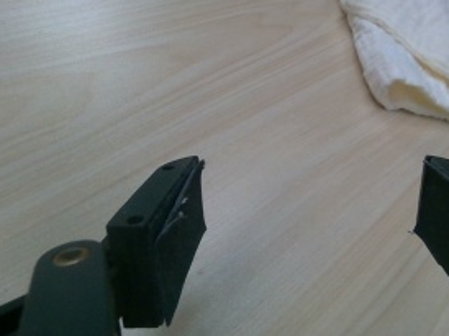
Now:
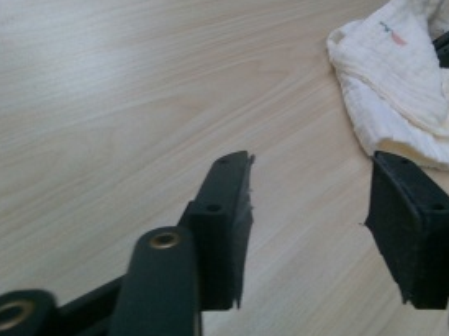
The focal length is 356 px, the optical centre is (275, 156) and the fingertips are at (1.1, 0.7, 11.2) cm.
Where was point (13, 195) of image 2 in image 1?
out of view
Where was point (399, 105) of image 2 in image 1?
[414, 49]
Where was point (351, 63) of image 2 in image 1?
[366, 5]
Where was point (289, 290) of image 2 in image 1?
[281, 264]
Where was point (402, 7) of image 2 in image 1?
out of view
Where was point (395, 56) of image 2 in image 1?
[411, 4]
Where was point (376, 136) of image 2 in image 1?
[387, 78]
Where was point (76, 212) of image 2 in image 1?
[42, 164]
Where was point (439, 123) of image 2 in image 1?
out of view
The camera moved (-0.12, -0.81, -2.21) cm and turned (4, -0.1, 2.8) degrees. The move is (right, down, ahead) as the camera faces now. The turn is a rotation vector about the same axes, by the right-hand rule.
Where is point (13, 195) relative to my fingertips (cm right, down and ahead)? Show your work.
In image 1: out of view, so can't triangulate
Estimated depth ~ 16.2 cm
Right of the camera = (x - centre x) * depth / focal length = (13 - 275) * 16.2 / 356 = -11.9 cm
Down from the camera = (y - centre y) * depth / focal length = (195 - 156) * 16.2 / 356 = 1.8 cm
From the fingertips = (right, down, depth) - fingertips = (-11.9, 1.8, 16.2) - (1.1, 0.7, 11.2) = (-13.0, 1.1, 5.0) cm
Would the fingertips close on that exact spot? no
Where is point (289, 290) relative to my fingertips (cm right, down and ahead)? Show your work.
In image 1: (281, 264)
Lens distortion: small
With the camera's turn undone = (281, 264) rotated by (-4, 0.1, -2.8) degrees = (288, 291)
Shift in x = 288 - 289 = -1 px, too small to triangulate
Estimated depth ~ 16.2 cm
Right of the camera = (x - centre x) * depth / focal length = (289 - 275) * 16.2 / 356 = 0.6 cm
Down from the camera = (y - centre y) * depth / focal length = (290 - 156) * 16.2 / 356 = 6.1 cm
From the fingertips = (right, down, depth) - fingertips = (0.6, 6.1, 16.2) - (1.1, 0.7, 11.2) = (-0.5, 5.4, 5.0) cm
Would the fingertips close on that exact spot? no
